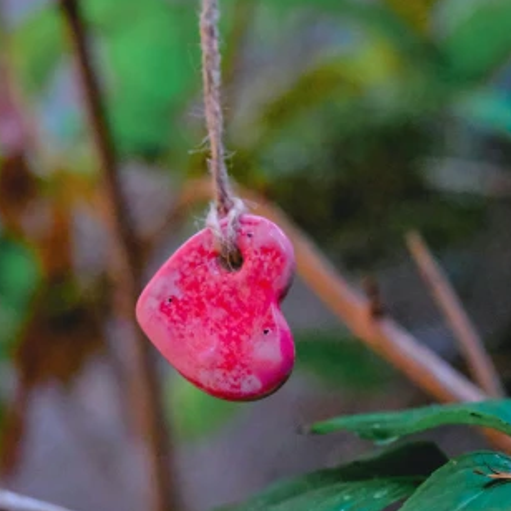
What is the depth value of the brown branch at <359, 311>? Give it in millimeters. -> I'd estimate 242 mm.
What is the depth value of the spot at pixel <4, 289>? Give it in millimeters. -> I'd estimate 424 mm.
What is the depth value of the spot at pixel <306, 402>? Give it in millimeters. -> I'd estimate 477 mm.
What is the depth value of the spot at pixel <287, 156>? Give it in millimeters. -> I'd estimate 448 mm.
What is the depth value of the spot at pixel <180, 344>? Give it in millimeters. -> I'd estimate 146 mm.
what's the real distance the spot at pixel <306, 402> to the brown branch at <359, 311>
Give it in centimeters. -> Roughly 24.1 cm in a straight line.
